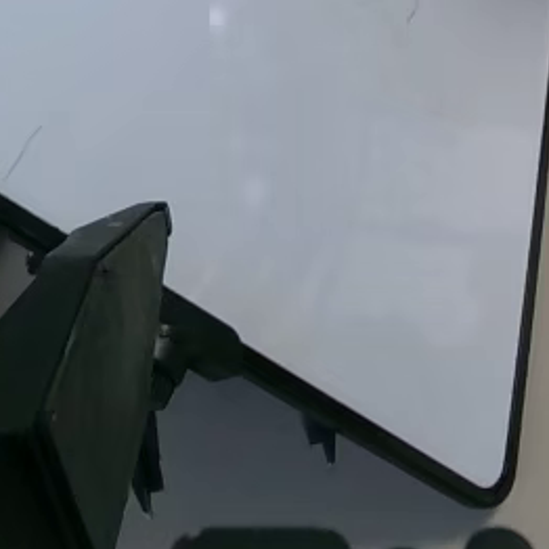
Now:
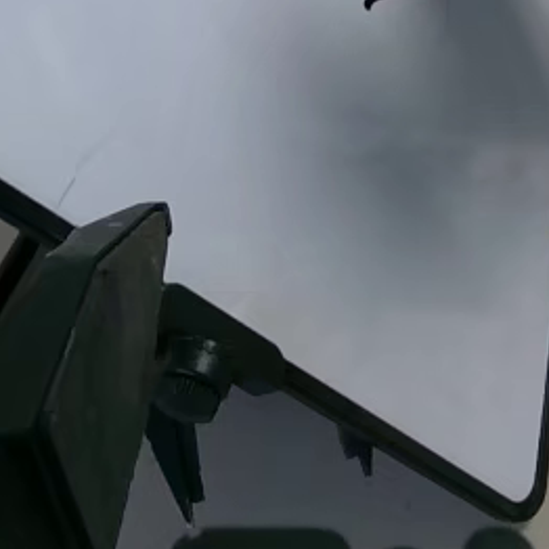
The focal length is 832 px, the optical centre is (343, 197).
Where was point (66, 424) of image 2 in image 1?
on the gripper
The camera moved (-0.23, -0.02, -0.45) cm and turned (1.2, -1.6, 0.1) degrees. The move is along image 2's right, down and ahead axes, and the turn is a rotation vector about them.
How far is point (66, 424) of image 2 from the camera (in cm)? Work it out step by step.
Match in image 1: it moves with the camera, so can't triangulate
Depth ≈ 8.3 cm
